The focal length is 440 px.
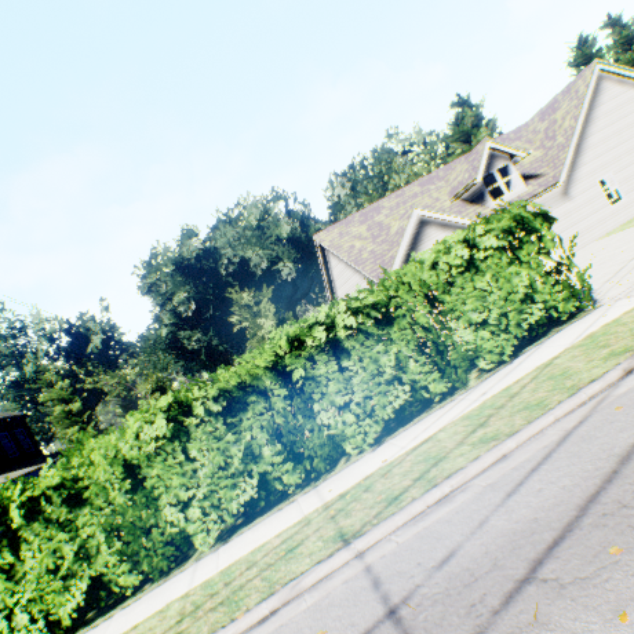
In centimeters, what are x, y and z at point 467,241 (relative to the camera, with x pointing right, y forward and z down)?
(350, 1064, -172)

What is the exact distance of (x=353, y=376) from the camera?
377 inches

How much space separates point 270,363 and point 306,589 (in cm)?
447

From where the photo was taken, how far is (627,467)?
4583mm

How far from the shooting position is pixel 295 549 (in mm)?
6491

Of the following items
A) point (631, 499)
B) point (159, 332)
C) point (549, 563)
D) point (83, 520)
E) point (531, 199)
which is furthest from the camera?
point (159, 332)

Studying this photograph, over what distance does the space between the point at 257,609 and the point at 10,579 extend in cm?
616

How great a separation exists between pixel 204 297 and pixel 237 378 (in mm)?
46087

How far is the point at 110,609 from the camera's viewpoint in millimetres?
8453

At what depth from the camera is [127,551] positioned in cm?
785

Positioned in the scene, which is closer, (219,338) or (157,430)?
(157,430)

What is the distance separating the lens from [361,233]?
24337mm

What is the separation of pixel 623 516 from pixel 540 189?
2176cm

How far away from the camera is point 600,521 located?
4037 millimetres

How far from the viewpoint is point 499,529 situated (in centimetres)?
466

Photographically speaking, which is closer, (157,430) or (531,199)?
(157,430)

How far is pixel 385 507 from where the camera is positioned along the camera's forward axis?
20.6ft

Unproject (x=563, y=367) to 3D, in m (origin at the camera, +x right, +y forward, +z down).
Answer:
(4.34, 8.00, 0.92)

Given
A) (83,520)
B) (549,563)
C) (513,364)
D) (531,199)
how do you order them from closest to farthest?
(549,563)
(83,520)
(513,364)
(531,199)

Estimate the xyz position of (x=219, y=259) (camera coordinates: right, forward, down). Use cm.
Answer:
(-1355, 6076, -767)

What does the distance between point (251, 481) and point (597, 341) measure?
709cm

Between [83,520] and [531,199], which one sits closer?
[83,520]

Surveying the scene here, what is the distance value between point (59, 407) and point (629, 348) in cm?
6921
